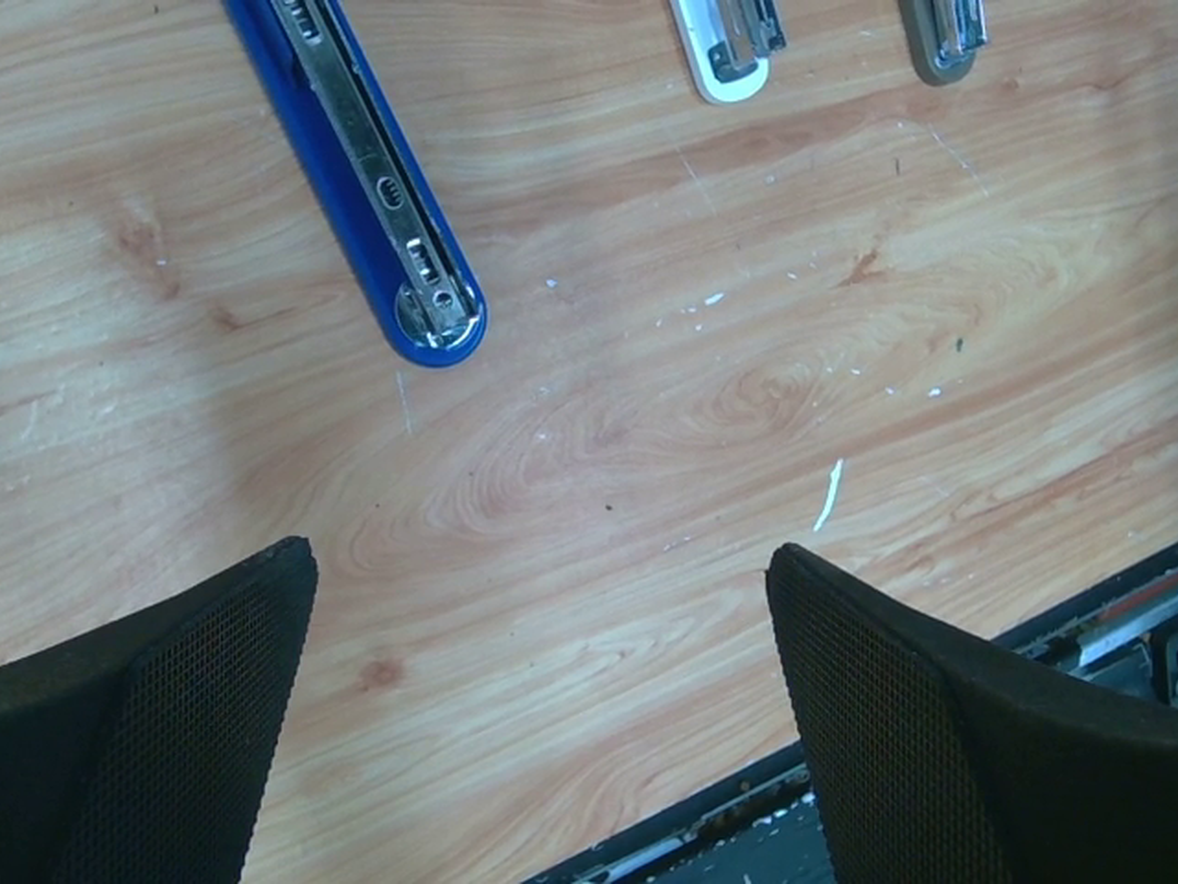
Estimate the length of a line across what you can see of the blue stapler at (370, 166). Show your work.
True size ≈ 3.3 cm
Edges: (319, 192), (409, 147)
Apparent size = √((409 - 319)² + (192 - 147)²) = 101 px
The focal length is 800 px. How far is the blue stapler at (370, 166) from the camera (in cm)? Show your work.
Depth = focal length · true size / apparent size = 800 · 3.3 / 101 = 26.1 cm
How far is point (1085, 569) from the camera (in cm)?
42.1
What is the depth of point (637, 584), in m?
0.33
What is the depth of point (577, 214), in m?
0.30
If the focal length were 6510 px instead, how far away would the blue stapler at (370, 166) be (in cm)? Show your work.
Depth = focal length · true size / apparent size = 6510 · 3.3 / 101 = 212.7 cm
